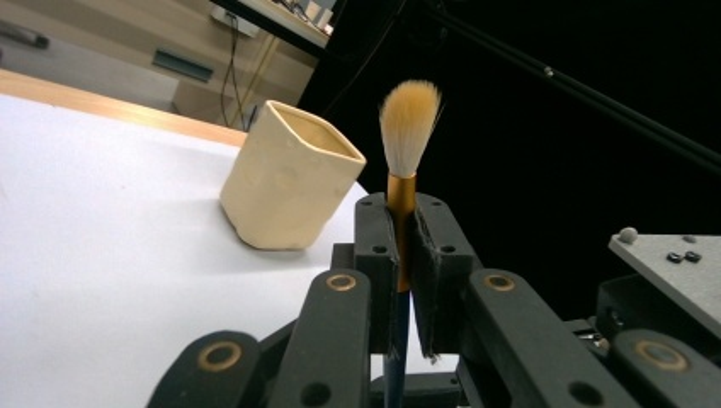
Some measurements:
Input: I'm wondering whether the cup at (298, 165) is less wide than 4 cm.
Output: No
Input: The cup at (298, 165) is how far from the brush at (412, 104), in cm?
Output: That's roughly 20.4 cm.
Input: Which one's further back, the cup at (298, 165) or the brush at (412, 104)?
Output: That would be the cup.
